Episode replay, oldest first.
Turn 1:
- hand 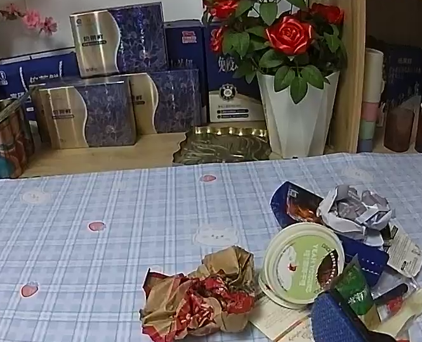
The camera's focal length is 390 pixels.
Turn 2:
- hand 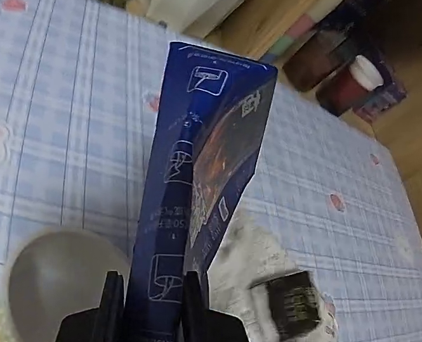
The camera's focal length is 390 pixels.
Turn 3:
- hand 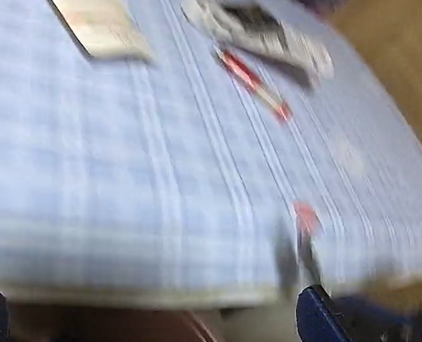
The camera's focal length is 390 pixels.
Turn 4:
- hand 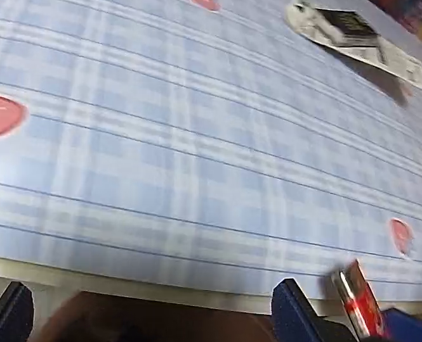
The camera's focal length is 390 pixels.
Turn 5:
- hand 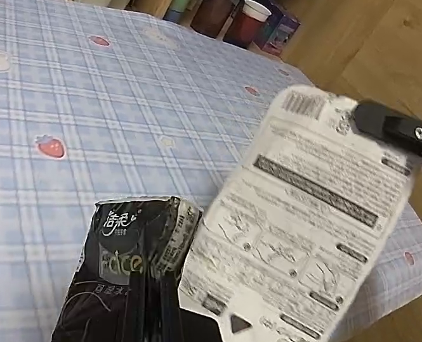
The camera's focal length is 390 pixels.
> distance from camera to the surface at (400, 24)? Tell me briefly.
Looks like 832 millimeters.
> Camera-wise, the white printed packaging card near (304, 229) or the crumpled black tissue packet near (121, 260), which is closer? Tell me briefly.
The crumpled black tissue packet is closer.
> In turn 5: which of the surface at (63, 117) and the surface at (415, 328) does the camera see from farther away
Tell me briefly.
The surface at (415, 328) is further away.
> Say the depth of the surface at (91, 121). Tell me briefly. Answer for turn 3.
203 millimeters, roughly.
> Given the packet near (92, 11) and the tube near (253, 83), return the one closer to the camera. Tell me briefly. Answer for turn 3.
Going with the packet.
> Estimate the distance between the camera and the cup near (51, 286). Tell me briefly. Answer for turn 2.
That's 192 millimeters.
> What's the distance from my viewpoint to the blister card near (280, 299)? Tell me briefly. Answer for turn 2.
Somewhere near 289 millimeters.
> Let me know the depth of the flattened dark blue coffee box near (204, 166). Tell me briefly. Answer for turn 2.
Its depth is about 118 millimeters.
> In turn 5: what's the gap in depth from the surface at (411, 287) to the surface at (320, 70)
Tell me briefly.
by 428 millimeters
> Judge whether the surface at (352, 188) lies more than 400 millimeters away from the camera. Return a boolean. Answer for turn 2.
true
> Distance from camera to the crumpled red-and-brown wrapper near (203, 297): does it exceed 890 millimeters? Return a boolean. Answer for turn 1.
false
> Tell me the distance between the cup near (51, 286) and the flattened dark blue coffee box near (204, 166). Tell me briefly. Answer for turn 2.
About 129 millimeters, straight-line.
